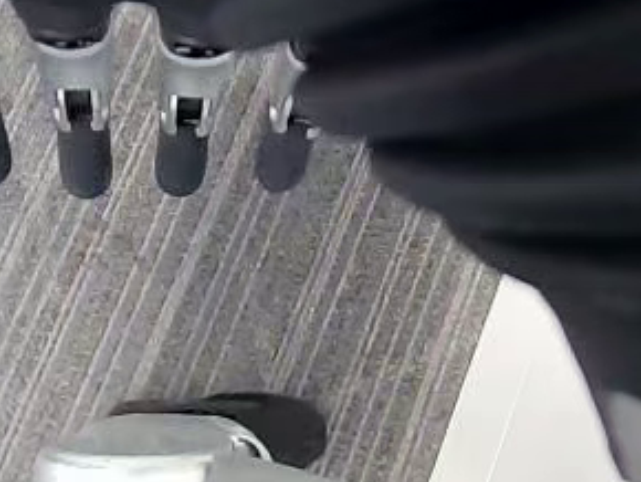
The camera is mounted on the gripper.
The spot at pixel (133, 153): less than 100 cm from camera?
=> yes
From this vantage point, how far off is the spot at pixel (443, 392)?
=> The camera is 59.7 cm from the spot at pixel (443, 392).
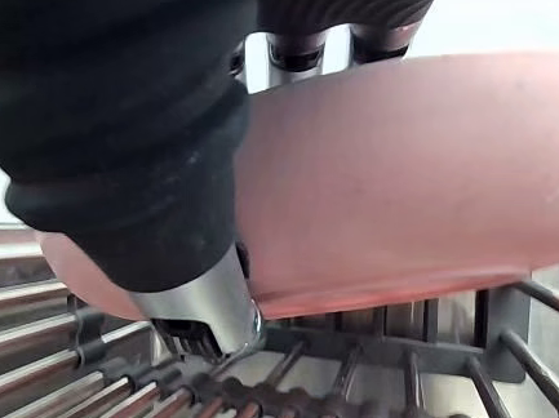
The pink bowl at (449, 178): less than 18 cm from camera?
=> yes
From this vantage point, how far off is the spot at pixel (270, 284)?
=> The camera is 9.9 cm from the spot at pixel (270, 284).
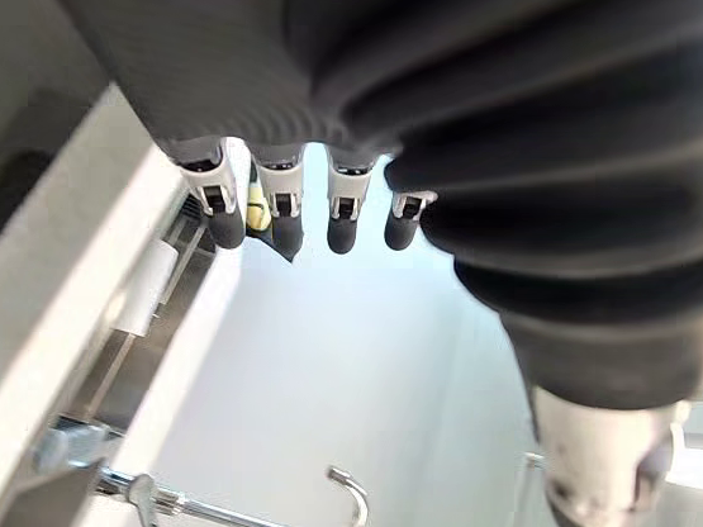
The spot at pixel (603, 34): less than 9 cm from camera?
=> yes
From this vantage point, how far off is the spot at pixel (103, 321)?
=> The camera is 23.2 cm from the spot at pixel (103, 321).
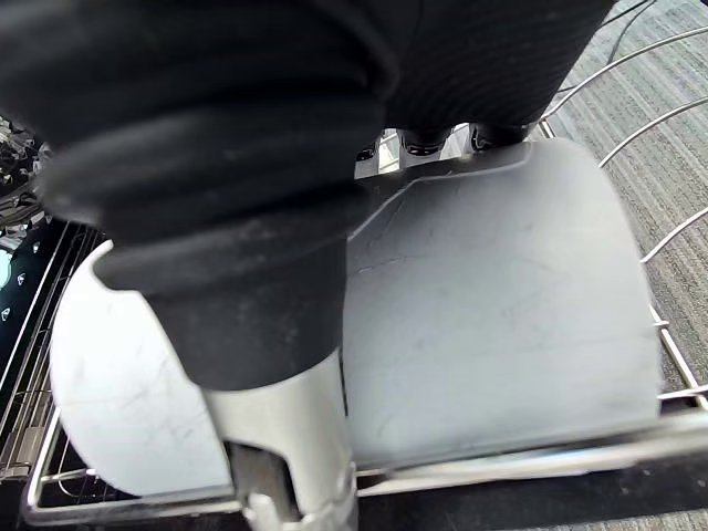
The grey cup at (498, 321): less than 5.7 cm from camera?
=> no
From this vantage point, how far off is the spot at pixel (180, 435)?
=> The camera is 8.3 cm from the spot at pixel (180, 435).
